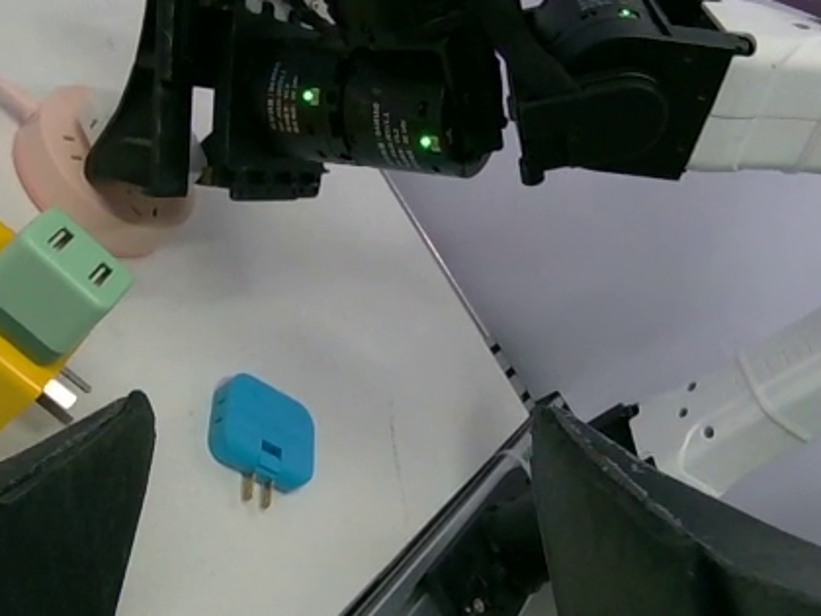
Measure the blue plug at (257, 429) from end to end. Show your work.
True span ≈ 7.2 cm
Edge pixels: (225, 383), (298, 488)
Apparent span = √((298 − 225)² + (488 − 383)²) = 128 px
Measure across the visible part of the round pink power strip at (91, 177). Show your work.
True span ≈ 9.2 cm
Edge pixels: (32, 117), (157, 244)
Apparent span = √((157 − 32)² + (244 − 117)²) = 178 px
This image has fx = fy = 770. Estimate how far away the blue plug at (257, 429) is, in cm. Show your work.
Depth = focal length × true span ÷ apparent span = 770 × 7.2 ÷ 128 = 43.3 cm
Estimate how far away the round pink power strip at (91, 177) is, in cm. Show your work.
Depth = focal length × true span ÷ apparent span = 770 × 9.2 ÷ 178 = 39.8 cm
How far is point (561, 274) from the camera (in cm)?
79.3
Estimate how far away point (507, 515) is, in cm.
54.8
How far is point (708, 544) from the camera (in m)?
0.081
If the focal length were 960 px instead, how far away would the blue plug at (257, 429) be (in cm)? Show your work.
Depth = focal length × true span ÷ apparent span = 960 × 7.2 ÷ 128 = 54.0 cm
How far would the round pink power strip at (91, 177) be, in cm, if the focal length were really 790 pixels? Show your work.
Depth = focal length × true span ÷ apparent span = 790 × 9.2 ÷ 178 = 40.8 cm
